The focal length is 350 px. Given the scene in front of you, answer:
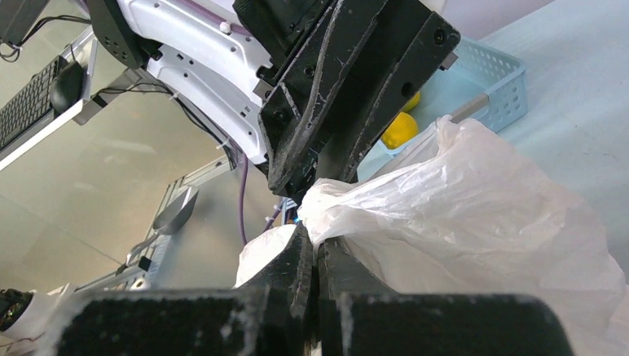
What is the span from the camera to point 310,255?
0.11 metres

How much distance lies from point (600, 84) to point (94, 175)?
1.51m

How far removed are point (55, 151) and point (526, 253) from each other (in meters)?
1.52

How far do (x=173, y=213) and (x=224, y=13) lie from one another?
1.947 feet

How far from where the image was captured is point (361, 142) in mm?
168

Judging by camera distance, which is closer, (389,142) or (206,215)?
(389,142)

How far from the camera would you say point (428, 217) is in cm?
14.8

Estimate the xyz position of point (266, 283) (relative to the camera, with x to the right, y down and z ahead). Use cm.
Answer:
(-1.1, 2.4, 7.9)

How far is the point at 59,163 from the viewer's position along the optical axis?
1285 millimetres

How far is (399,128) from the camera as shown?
21.65 inches

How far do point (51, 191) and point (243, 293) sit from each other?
1.62m

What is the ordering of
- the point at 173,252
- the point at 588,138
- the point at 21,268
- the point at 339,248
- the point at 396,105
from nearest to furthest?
the point at 339,248 → the point at 396,105 → the point at 588,138 → the point at 173,252 → the point at 21,268

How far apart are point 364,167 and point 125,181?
1.14 metres

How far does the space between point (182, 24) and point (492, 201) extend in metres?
0.32

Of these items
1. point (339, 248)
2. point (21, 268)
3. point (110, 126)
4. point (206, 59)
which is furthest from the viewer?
point (21, 268)

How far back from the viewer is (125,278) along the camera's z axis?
0.78m

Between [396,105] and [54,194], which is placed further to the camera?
[54,194]

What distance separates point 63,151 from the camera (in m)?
1.27

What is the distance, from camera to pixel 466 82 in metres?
0.60

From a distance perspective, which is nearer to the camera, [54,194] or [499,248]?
[499,248]

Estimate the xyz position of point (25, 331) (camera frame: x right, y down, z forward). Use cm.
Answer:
(-65.1, 34.5, 78.1)

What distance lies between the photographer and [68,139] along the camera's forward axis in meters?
1.26

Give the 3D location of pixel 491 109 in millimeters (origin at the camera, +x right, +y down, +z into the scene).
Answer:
(236, -91, 465)
